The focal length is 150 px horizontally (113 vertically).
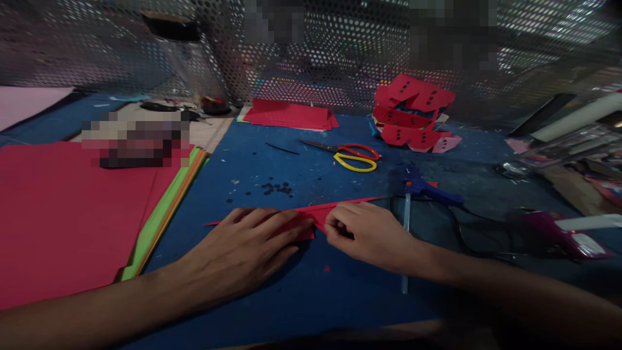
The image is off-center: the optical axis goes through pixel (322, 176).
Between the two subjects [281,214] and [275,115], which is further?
[275,115]

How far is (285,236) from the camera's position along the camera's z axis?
188 mm

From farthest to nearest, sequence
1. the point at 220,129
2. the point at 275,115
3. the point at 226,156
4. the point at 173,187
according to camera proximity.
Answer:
1. the point at 275,115
2. the point at 220,129
3. the point at 226,156
4. the point at 173,187

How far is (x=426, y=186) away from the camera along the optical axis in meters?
0.299

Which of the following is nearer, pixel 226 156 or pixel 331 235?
pixel 331 235

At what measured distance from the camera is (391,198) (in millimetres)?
290

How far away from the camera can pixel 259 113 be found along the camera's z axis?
41.5cm

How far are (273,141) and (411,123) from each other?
34.5 cm

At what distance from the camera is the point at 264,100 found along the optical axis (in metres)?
0.436

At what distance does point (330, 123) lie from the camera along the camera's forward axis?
17.11 inches

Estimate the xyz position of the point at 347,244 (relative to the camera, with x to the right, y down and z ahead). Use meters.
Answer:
(0.031, 0.113, 0.190)

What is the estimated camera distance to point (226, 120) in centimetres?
38.8

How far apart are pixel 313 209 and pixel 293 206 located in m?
0.034

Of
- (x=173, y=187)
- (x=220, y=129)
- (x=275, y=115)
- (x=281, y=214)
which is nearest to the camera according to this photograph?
(x=281, y=214)

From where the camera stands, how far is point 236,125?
1.239 ft

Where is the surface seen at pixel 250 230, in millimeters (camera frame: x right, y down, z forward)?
(-82, 83, 173)

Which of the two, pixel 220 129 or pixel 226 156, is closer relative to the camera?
pixel 226 156

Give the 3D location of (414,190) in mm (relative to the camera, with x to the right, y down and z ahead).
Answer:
(174, 37, 288)

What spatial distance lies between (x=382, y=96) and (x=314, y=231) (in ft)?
1.409

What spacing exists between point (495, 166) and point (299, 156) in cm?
53.4

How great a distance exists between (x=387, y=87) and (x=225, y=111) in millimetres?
413

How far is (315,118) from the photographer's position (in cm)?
43.6

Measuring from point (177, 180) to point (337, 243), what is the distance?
11.28 inches
